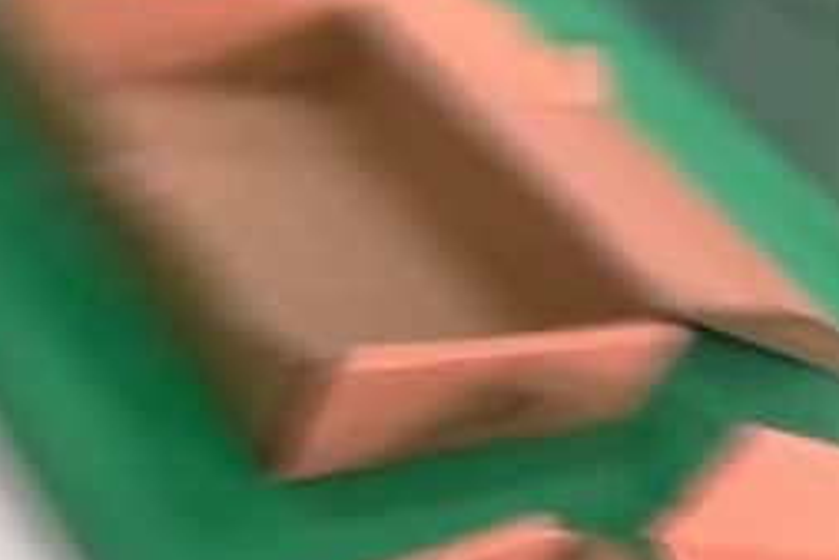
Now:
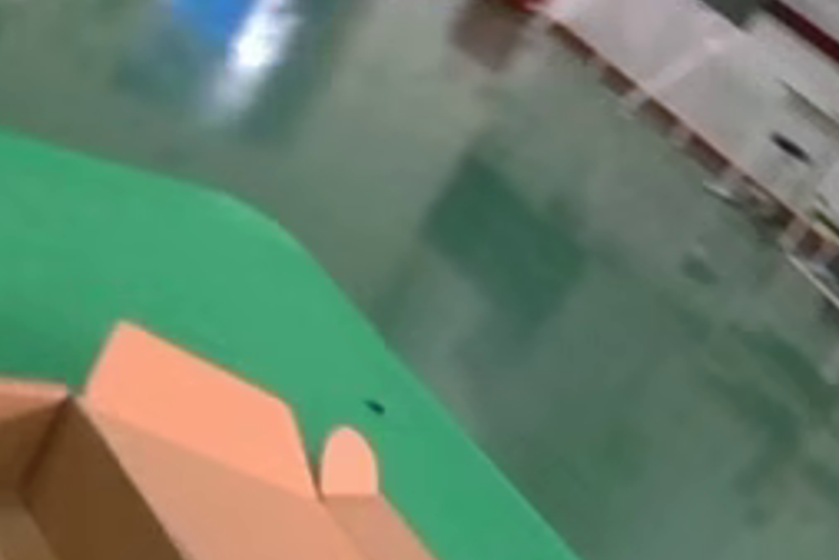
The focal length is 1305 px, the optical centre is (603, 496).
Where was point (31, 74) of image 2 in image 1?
out of view
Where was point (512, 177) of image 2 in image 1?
out of view
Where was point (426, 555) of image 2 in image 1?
[660, 152]
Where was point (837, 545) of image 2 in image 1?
out of view
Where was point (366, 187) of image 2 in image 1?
out of view
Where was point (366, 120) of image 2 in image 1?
out of view
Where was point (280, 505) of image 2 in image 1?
[534, 106]
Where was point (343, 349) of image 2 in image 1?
out of view
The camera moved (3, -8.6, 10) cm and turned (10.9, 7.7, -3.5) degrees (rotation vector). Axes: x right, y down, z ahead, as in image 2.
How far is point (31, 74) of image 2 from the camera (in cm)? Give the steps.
In image 1: out of view, so can't triangulate
Estimated depth ≈ 300.7 cm
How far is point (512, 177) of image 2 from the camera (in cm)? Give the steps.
In image 1: out of view, so can't triangulate
Estimated depth ≈ 444.2 cm
